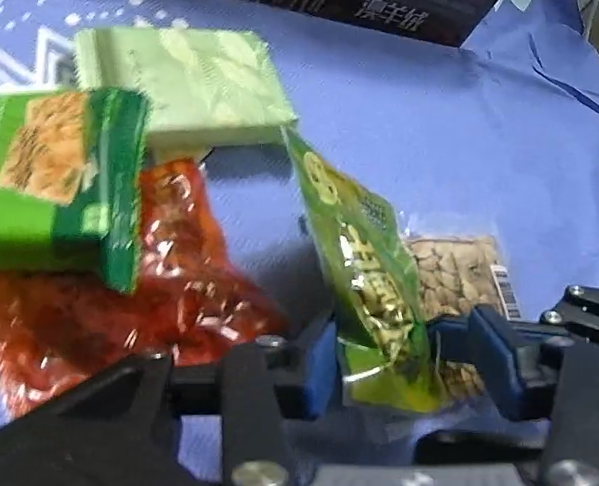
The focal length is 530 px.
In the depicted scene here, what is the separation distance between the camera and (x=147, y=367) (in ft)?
0.314

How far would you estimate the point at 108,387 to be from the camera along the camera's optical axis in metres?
0.090

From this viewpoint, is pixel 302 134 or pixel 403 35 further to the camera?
pixel 403 35

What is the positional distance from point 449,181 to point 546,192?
0.276ft

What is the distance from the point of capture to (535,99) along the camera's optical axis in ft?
1.191

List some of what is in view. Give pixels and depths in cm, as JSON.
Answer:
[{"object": "bright green snack packet", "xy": [364, 266], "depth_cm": 15.4}, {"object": "pale green packet", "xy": [183, 81], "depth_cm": 18.5}, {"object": "blue tablecloth", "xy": [446, 130], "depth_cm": 28.2}, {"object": "red packet", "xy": [114, 301], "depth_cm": 14.5}, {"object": "green cracker packet", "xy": [18, 181], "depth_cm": 12.6}]

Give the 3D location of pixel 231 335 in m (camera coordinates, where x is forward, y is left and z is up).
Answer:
(0.157, 0.021, -0.027)

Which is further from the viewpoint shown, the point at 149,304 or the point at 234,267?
the point at 234,267

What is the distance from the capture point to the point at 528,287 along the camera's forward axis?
0.799 ft

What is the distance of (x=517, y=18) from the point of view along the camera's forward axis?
0.444m

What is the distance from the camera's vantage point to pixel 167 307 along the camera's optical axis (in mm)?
150

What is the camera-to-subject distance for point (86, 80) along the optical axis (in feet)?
0.570

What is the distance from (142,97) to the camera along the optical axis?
156 millimetres

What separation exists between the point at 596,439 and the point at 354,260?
0.097 m

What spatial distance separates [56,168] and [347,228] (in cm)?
8.6

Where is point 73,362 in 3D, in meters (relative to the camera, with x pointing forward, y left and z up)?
(0.133, 0.062, -0.033)

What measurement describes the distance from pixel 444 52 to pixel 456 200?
122 millimetres

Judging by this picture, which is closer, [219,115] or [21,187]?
[21,187]
